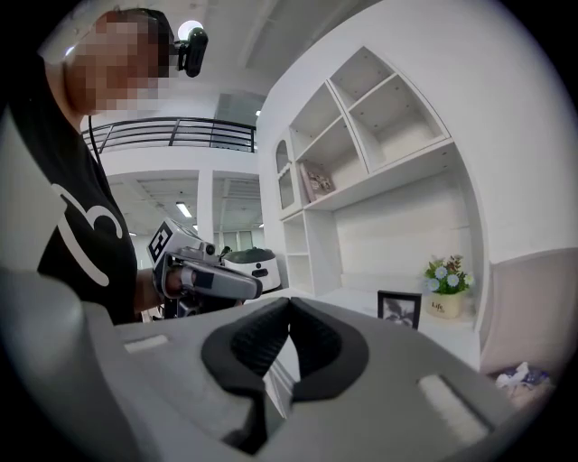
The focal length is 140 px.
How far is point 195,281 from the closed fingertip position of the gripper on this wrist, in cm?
10.5

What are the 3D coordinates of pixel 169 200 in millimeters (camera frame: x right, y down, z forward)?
(-3004, -737, 2711)

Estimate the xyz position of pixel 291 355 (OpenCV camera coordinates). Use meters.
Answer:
(0.004, 0.355, 0.303)

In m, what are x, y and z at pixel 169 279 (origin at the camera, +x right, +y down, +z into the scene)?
(-0.161, 0.066, 0.141)

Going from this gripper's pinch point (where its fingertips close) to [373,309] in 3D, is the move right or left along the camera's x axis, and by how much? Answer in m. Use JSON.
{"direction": "right", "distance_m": 0.347}

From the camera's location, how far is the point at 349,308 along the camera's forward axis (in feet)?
1.735

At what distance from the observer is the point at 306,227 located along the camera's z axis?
2.518 ft

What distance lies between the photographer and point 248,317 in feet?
0.230

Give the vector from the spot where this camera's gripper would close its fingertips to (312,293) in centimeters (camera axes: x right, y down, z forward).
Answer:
(14.6, 33.1, 66.6)

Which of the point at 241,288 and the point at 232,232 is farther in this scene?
the point at 232,232

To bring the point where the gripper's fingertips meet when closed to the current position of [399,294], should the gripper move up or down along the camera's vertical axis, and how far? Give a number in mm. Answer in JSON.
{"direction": "down", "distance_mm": 109}

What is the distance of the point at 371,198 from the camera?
2.199 feet

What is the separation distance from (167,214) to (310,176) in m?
4.737

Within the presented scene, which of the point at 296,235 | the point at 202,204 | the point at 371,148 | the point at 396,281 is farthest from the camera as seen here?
the point at 202,204

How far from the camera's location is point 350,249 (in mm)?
800

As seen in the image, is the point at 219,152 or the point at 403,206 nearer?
the point at 403,206

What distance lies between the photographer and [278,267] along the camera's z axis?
1.617 metres

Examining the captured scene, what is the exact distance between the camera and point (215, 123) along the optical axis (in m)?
2.131

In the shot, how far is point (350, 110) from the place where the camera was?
449 millimetres

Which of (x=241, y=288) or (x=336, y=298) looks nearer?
(x=241, y=288)

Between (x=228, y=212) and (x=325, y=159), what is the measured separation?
142.57 inches

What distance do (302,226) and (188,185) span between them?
267.5cm

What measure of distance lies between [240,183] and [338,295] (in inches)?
107.30

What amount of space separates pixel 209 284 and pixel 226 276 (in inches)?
0.85

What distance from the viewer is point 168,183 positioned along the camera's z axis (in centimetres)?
209.9

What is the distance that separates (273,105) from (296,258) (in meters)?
2.335

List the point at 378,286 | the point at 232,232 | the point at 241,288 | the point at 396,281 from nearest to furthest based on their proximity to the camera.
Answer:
1. the point at 241,288
2. the point at 396,281
3. the point at 378,286
4. the point at 232,232
